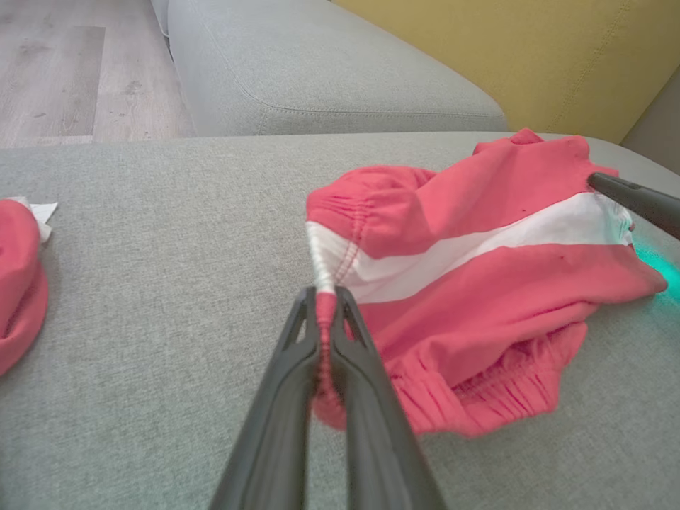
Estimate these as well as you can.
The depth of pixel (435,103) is 63 cm.
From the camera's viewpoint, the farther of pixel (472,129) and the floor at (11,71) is the floor at (11,71).
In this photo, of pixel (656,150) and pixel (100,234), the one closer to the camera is pixel (100,234).
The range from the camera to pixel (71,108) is 104 cm.
